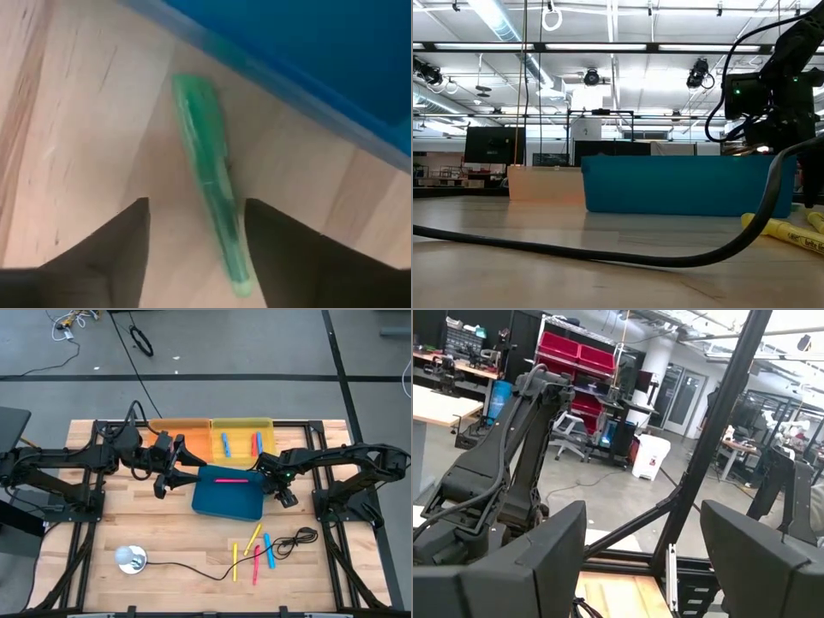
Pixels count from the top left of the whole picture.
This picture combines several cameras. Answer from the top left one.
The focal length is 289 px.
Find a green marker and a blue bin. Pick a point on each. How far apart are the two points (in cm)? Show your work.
Green marker: pixel (212, 178), depth ≈ 10.9 cm
Blue bin: pixel (352, 62), depth ≈ 10.2 cm
Offset in the image plane ≈ 6.5 cm
Depth offset = 10.9 - 10.2 = 0.7 cm
Total distance = √(offset in the image plane² + depth offset²) = √(6.5² + 0.7²) = 6.5 cm
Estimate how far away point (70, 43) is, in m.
0.107
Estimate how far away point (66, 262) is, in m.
0.060
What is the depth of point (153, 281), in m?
0.124
